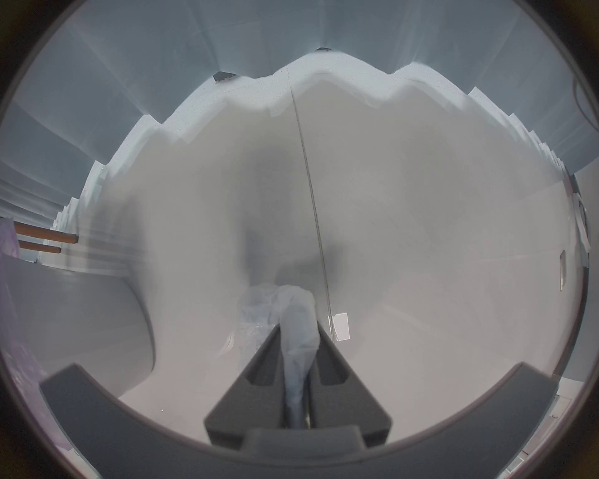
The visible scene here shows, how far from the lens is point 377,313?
5.86 inches

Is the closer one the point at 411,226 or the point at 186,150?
the point at 411,226

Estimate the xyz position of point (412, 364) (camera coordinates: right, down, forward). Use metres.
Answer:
(0.134, 0.146, 0.133)

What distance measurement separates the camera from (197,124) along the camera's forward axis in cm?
21.1

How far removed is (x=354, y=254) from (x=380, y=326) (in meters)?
0.082

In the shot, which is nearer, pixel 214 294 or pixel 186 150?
pixel 214 294

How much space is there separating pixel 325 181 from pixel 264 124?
126 mm

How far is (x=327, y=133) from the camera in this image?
0.609 ft

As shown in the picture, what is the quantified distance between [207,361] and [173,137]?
0.355 metres

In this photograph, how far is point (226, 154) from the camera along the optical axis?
19.3 centimetres

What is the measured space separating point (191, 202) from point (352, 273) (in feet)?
0.703

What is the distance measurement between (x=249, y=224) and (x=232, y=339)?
0.132m

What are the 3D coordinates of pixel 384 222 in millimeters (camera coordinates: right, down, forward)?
(94, -19, 162)

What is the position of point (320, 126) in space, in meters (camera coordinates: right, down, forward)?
(0.031, -0.152, 0.188)

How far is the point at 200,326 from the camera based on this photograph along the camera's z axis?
0.530 ft

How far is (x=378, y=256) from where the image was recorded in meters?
0.158

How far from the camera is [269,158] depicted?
186mm

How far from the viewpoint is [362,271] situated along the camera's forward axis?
15.7 cm

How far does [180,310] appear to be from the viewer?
166 millimetres

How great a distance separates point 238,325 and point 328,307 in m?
0.100
